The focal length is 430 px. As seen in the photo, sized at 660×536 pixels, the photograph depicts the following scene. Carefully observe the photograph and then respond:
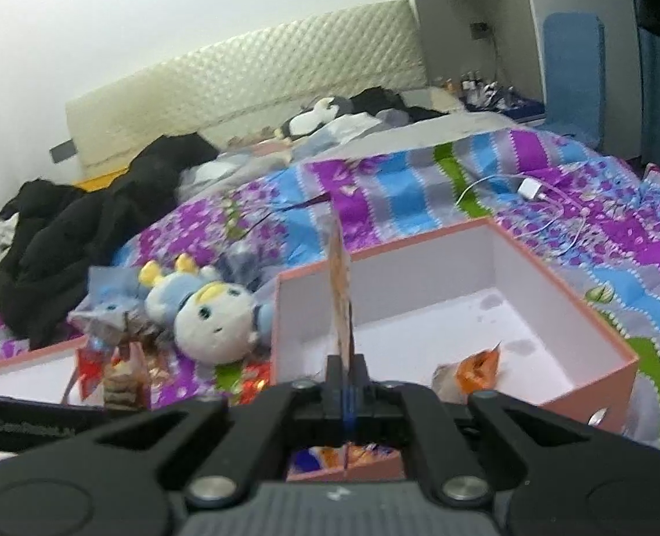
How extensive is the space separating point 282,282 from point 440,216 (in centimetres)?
41.5

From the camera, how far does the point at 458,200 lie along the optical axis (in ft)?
2.843

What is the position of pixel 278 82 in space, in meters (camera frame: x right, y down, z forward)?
(-0.253, -0.893, 1.936)

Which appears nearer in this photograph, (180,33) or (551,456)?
(551,456)

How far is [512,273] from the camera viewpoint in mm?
537

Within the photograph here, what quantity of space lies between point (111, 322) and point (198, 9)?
181.0 centimetres

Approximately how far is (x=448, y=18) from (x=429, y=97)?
627 mm

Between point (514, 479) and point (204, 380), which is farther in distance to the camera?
point (204, 380)

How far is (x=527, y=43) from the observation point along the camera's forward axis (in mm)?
1682

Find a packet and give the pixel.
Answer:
(343,297)

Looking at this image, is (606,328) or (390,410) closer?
(390,410)

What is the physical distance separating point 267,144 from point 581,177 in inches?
45.48

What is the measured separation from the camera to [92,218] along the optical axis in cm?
98.6

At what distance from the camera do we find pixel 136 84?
1826 millimetres

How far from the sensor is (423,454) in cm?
6.8

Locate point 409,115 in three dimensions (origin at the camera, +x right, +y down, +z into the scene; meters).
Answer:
(0.294, -0.570, 1.518)

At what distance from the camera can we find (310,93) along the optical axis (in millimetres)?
1973

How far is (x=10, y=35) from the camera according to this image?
5.224 feet
